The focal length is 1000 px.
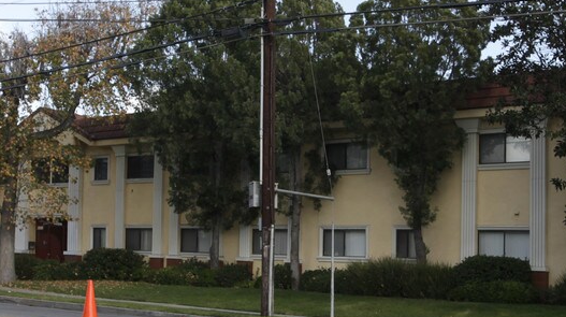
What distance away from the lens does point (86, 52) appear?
3147cm

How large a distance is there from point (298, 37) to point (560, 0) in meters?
10.5

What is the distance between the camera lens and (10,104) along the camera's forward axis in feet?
107

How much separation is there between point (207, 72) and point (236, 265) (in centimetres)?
650

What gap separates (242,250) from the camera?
34.2 metres

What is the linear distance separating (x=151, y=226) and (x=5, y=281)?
5.66 m

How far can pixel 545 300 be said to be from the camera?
26326mm

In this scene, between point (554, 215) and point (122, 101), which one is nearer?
point (554, 215)

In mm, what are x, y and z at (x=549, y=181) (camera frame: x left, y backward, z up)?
(-7351, -27282, -621)

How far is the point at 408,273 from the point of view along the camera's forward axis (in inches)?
1125

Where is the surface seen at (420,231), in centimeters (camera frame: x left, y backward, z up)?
(-407, -2936, -216)

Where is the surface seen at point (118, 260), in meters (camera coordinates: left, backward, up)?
(5.97, -36.40, -3.71)

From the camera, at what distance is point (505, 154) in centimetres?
2812

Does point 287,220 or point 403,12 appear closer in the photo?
point 403,12

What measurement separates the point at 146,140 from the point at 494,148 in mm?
12801

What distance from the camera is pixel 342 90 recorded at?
29189 mm

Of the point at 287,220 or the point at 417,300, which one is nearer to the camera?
the point at 417,300

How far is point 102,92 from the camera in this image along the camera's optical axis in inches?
1264

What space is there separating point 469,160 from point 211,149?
8924 millimetres

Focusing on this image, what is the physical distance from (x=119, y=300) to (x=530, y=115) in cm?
1286

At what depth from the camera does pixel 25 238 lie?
140 ft
